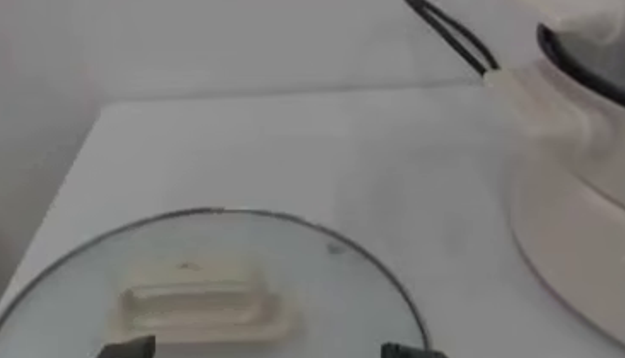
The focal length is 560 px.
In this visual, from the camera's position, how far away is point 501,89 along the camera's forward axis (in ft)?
1.201

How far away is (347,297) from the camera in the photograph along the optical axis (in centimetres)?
38.6

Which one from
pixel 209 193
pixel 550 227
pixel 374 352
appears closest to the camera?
pixel 374 352

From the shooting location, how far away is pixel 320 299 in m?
0.383

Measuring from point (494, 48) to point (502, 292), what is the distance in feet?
1.110

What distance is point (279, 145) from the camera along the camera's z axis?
554 mm

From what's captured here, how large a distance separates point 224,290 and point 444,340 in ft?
0.480

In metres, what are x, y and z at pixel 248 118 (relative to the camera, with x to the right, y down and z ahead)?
(-0.069, -0.064, 0.599)

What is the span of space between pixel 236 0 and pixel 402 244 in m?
0.312

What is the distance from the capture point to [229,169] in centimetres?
51.8

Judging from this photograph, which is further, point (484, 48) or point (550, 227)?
point (484, 48)

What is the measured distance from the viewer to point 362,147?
0.554m

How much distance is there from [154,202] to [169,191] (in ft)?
0.065

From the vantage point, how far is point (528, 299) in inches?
15.57

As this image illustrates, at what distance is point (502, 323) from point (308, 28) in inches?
14.47

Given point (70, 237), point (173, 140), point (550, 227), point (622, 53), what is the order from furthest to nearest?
point (173, 140)
point (70, 237)
point (550, 227)
point (622, 53)

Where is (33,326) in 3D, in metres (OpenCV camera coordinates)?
(-0.186, 0.098, 0.349)

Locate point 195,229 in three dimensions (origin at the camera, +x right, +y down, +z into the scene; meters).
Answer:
(-0.093, 0.040, 0.436)

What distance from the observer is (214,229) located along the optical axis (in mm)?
437

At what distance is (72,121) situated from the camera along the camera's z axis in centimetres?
62.8

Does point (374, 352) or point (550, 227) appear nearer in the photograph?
point (374, 352)

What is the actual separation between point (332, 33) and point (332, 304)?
0.336 metres

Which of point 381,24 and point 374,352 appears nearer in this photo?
point 374,352
